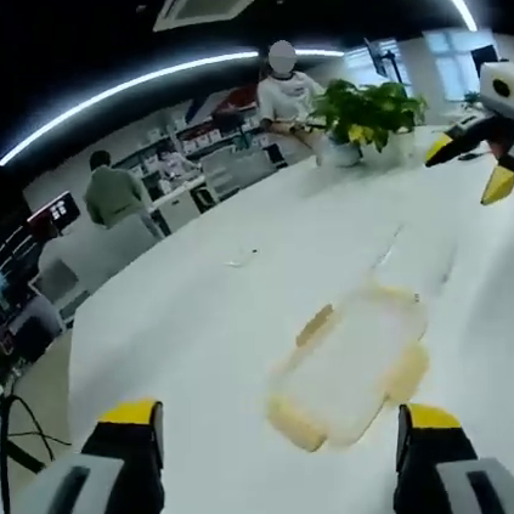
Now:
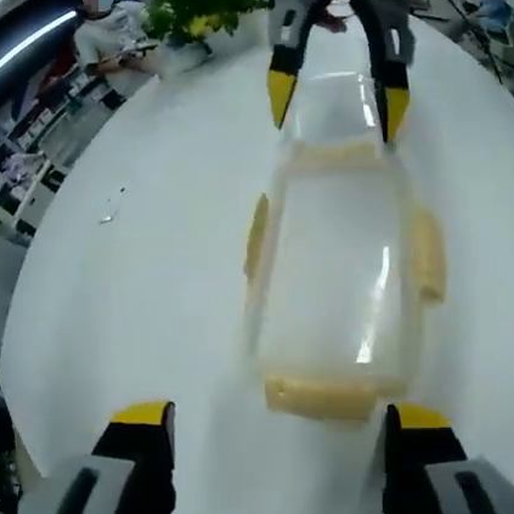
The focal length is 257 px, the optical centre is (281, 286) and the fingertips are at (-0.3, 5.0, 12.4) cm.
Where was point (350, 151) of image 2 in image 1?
[400, 293]
